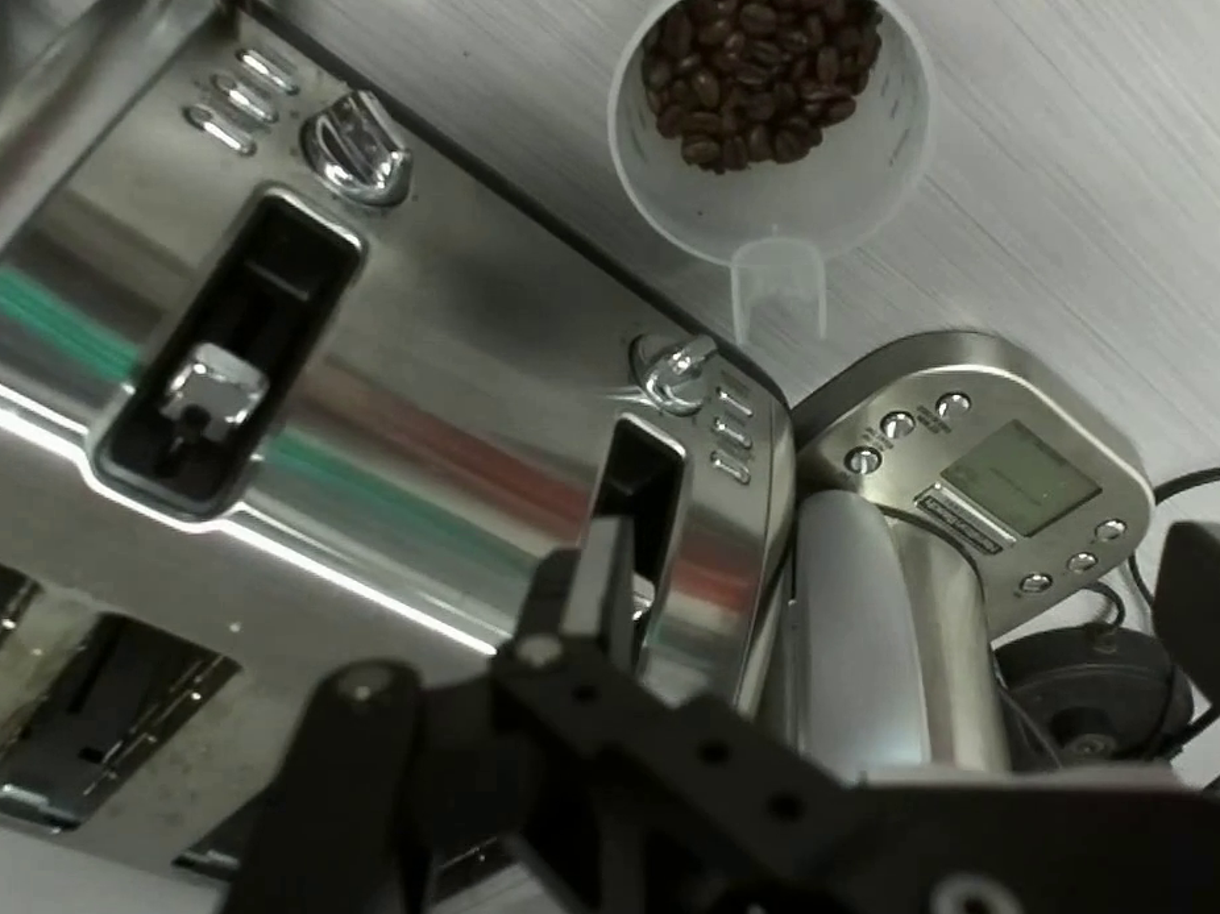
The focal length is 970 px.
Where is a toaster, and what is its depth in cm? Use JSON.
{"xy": [270, 386], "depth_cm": 23.9}
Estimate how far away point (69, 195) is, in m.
0.219
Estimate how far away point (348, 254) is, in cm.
26.3
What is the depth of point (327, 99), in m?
0.280
